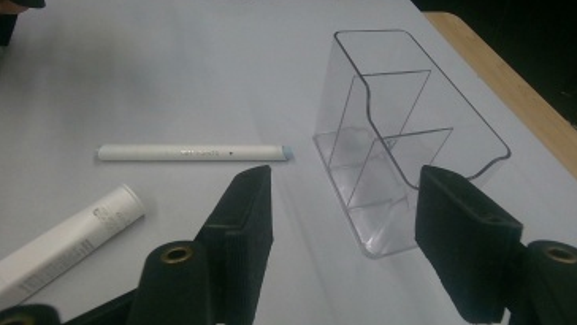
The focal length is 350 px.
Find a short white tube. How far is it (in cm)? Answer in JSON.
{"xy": [11, 279], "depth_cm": 18.3}
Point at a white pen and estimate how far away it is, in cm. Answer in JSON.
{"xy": [110, 151], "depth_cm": 25.6}
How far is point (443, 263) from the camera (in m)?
0.084
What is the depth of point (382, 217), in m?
0.217
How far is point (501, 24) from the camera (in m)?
1.313
